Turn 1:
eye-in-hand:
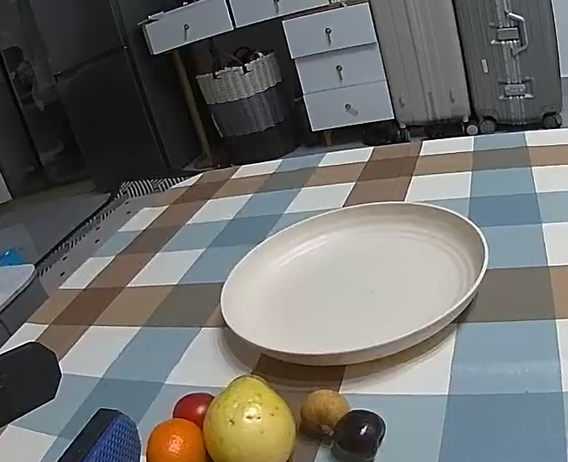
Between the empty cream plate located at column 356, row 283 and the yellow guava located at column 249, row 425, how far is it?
0.6 feet
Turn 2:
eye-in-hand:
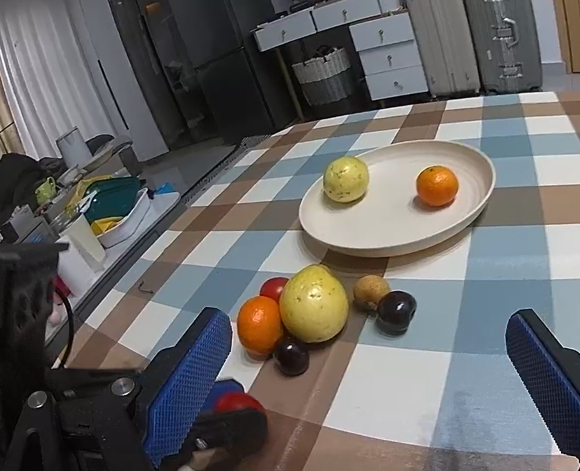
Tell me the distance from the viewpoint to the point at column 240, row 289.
1.1 feet
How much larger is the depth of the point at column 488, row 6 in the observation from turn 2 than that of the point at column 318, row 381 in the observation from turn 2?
3.4 feet
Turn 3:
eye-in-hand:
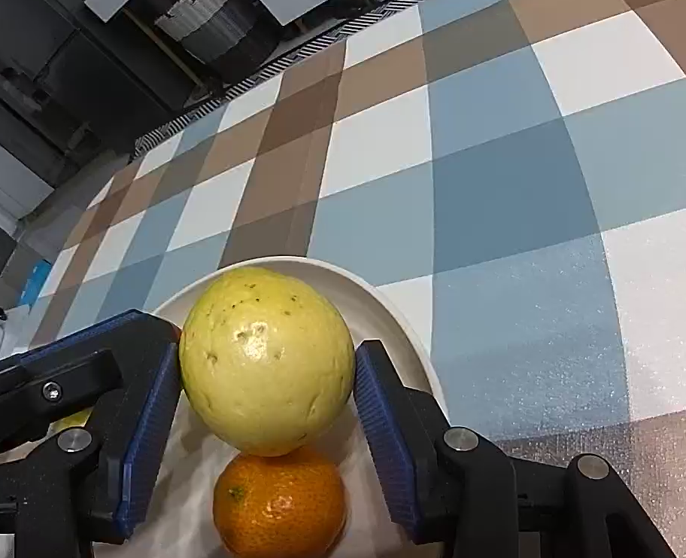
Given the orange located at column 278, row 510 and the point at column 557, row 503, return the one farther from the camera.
the orange located at column 278, row 510
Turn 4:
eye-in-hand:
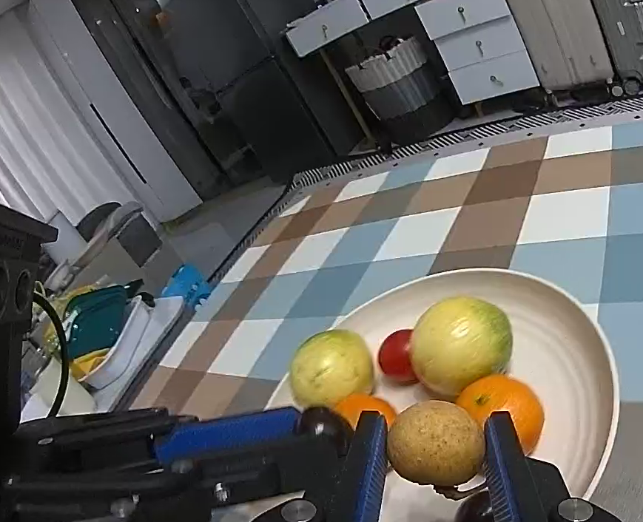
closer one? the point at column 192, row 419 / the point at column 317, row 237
the point at column 192, row 419
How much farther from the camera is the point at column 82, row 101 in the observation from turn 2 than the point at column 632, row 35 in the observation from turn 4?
6.1 feet
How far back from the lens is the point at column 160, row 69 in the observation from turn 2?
8.7 feet
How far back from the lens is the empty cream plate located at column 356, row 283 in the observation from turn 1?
1.3 feet
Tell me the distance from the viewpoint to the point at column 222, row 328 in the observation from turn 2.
0.4 feet
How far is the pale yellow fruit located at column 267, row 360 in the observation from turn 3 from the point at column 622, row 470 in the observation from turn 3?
0.3 feet
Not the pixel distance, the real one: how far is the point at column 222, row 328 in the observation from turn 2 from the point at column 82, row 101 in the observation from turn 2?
12.8 feet
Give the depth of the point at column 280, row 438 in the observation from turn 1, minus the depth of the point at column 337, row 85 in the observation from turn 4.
-6.5 feet
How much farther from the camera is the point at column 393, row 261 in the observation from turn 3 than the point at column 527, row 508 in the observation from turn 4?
0.4 feet
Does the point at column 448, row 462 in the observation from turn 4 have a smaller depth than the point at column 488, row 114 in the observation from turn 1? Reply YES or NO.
YES
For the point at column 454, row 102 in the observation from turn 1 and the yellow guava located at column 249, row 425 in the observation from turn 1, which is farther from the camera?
the point at column 454, row 102 in the observation from turn 1
